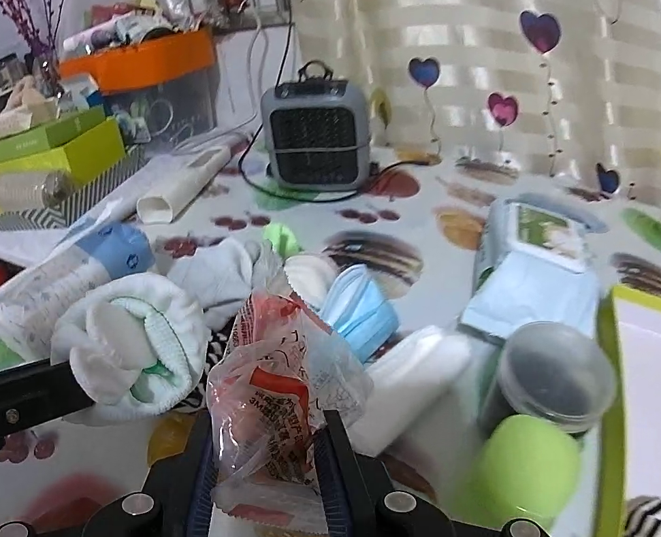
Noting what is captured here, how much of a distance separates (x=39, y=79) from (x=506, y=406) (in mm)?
1025

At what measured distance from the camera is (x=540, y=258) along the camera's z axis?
26.0cm

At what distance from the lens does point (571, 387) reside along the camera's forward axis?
18.4 cm

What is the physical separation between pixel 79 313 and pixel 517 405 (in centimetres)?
20.1

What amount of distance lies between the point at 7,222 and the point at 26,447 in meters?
0.455

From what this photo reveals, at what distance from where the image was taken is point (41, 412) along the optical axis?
0.356ft

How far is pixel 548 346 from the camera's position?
207 mm

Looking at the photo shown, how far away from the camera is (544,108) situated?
1.782ft

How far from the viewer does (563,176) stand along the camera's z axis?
569 millimetres

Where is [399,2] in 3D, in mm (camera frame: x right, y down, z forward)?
(115, -385, 513)

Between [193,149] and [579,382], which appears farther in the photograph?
[193,149]

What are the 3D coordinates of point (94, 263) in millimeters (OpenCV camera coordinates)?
(-183, -8, 293)

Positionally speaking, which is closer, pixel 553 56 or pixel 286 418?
pixel 286 418

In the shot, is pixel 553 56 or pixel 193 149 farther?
pixel 193 149

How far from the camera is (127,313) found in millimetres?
134

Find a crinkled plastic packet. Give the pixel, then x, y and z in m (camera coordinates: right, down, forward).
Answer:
[285,393], at (-0.010, 0.029, 0.093)

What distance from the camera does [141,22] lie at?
581mm

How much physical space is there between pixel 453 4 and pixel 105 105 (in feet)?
1.976
